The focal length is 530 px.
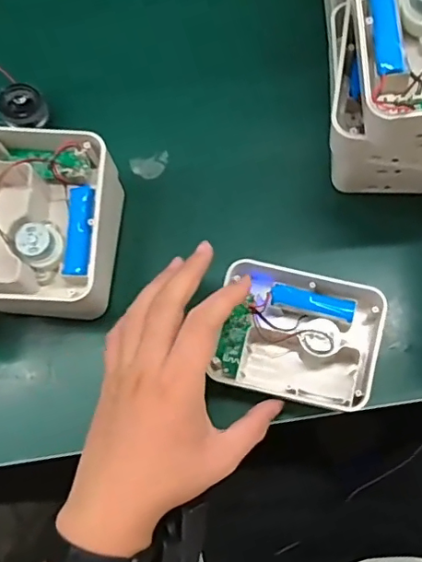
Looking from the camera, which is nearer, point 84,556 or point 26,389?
point 84,556

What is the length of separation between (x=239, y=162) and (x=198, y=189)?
0.149 ft

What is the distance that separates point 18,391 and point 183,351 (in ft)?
0.581

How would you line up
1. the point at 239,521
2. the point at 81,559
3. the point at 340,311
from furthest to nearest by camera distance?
the point at 239,521 → the point at 340,311 → the point at 81,559

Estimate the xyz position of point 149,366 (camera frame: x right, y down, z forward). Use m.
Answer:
(-0.038, 0.058, 0.359)

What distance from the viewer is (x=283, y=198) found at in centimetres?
49.5

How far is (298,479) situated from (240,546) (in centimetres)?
9.7

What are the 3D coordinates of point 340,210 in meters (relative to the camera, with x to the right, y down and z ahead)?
(0.122, -0.064, 0.483)

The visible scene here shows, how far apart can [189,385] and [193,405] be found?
0.014m

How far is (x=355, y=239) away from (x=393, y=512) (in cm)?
32.5

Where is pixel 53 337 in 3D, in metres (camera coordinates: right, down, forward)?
(-0.128, 0.050, 0.469)

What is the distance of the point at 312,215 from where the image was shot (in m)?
0.488

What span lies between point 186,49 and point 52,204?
0.888 ft

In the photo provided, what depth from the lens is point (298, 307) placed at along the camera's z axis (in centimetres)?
41.8

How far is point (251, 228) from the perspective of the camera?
0.492 m

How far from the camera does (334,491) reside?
1.889 ft

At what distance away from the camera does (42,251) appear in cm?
39.9

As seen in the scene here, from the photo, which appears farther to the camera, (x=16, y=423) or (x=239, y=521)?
(x=239, y=521)

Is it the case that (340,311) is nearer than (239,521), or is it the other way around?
(340,311)

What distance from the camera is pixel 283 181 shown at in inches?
19.54

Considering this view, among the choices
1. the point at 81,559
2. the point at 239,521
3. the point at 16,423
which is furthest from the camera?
the point at 239,521

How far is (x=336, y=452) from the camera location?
586mm

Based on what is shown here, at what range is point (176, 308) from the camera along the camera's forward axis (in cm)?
37.1
